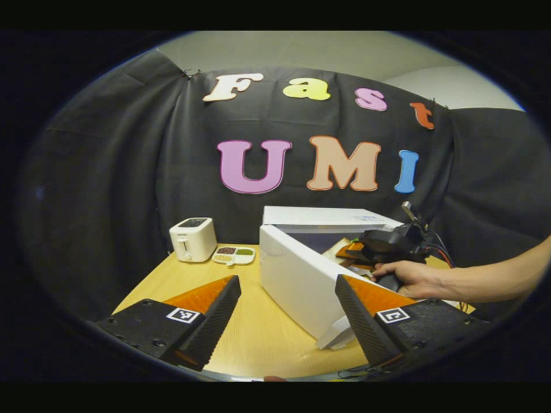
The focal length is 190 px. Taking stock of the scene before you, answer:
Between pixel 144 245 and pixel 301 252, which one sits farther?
pixel 144 245

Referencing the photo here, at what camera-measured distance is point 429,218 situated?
2.609ft

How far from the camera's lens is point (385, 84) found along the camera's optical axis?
62.5cm

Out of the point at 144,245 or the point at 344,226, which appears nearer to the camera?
the point at 344,226

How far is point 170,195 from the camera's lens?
0.72 metres

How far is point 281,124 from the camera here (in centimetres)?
69.1

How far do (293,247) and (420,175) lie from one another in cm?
93.5

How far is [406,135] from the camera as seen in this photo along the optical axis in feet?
2.32

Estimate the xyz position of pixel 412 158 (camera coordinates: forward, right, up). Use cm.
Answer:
(73.6, 71.7, 29.6)

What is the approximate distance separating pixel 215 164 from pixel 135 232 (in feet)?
1.56

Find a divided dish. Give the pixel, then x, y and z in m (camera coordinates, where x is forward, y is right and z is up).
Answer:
[233,254], at (0.692, -0.168, -0.217)

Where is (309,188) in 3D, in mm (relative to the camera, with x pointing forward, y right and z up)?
(763, 142, 88)

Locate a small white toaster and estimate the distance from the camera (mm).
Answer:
(193,239), 562 mm

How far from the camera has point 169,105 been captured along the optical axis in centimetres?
62.3

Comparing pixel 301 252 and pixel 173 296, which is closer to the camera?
pixel 301 252

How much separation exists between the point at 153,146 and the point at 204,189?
33.6cm

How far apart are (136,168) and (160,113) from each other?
0.31 meters

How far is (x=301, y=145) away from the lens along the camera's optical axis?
71.7cm

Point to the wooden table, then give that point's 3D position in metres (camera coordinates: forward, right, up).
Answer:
[256, 332], at (0.300, -0.049, -0.303)

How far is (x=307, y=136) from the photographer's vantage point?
2.325 feet
